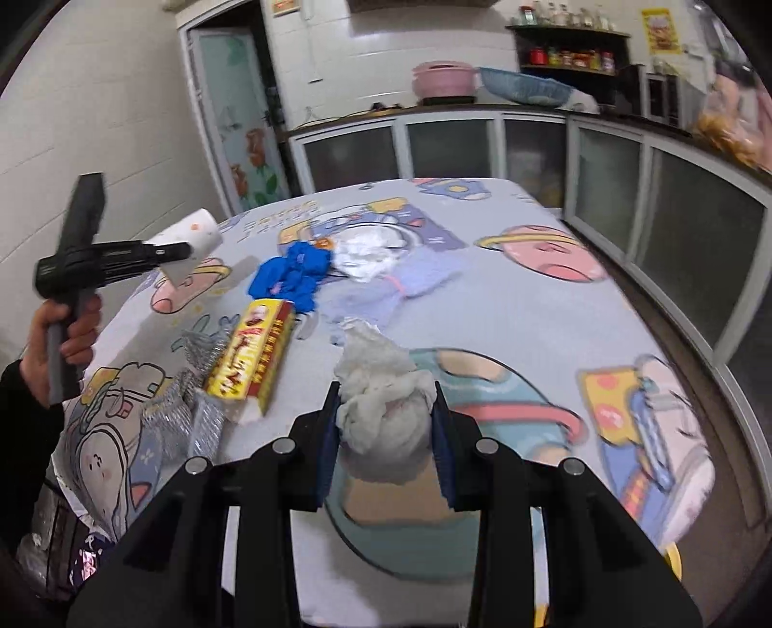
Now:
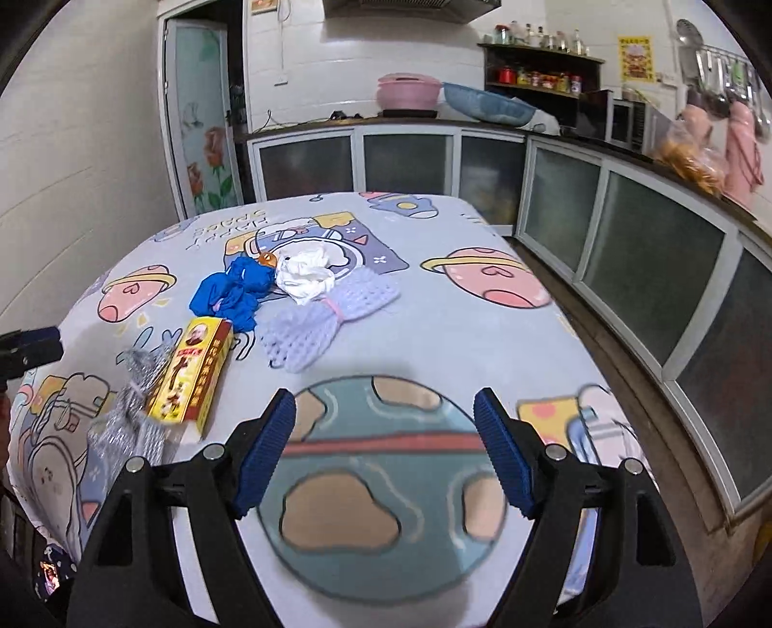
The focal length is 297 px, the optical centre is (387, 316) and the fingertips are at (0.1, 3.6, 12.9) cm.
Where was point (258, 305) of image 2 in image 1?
[317, 287]
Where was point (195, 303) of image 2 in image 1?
[254, 287]
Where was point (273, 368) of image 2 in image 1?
[336, 345]
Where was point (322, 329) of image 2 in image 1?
[384, 305]
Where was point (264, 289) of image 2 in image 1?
[323, 271]
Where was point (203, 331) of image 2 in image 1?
[264, 311]
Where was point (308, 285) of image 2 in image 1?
[367, 266]
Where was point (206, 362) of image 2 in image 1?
[268, 340]
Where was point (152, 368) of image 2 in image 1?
[210, 350]
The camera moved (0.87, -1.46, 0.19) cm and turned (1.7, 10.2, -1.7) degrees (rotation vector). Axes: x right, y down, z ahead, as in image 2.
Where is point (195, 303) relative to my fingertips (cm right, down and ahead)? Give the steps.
Match in image 1: (254, 287)
Lens distortion: noticeable, but triangulation still works here
With the camera's turn undone = (254, 287) rotated by (-1.7, -10.2, 1.7) degrees = (186, 288)
Parallax in y = 288 − 303 = -15 px
Pixels from centre = 288 − 316 = -28 px
Depth = (focal length × move down − pixels from centre × move ahead) / parallax = (297 × (-1.46) − (-28) × 0.19) / (-15) = (-433.62 − (-5.32)) / (-15) = -428.3 / (-15) = 28.6 cm
Right of the camera ≈ -21.7 cm
Down from the camera ≈ -1.5 cm
Offset = (right, down, depth) − fingertips = (-21.7, -1.5, 28.6) − (0.1, 3.6, 12.9) = (-21.8, -5.1, 15.7) cm
Between the fingers? no
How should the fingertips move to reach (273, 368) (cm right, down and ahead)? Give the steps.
Match in image 1: (336, 345)
Lens distortion: too large to triangulate
Estimated depth ≈ 25.0 cm
Right of the camera ≈ -10.2 cm
Down from the camera ≈ 4.7 cm
Offset = (right, down, depth) − fingertips = (-10.2, 4.7, 25.0) − (0.1, 3.6, 12.9) = (-10.3, 1.1, 12.1) cm
Between the fingers? no
